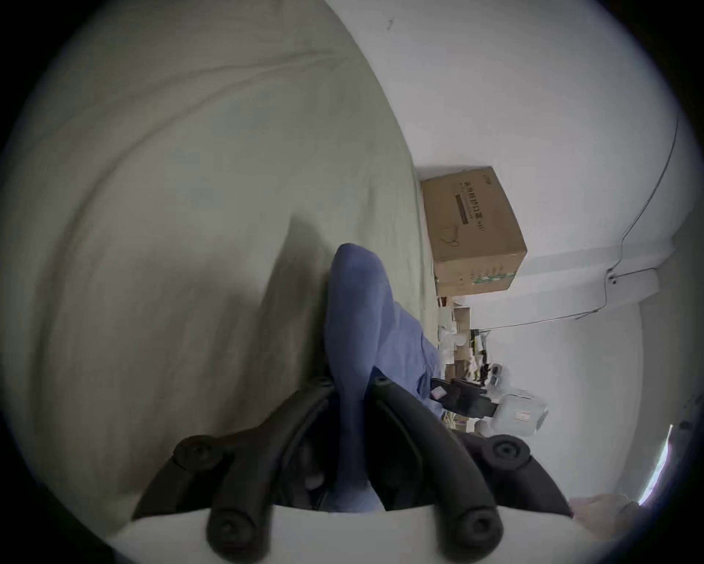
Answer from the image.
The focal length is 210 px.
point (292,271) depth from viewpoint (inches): 4
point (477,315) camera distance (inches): 100
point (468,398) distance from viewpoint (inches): 10
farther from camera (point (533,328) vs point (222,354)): point (533,328)
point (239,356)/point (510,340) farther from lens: point (510,340)
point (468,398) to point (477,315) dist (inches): 110
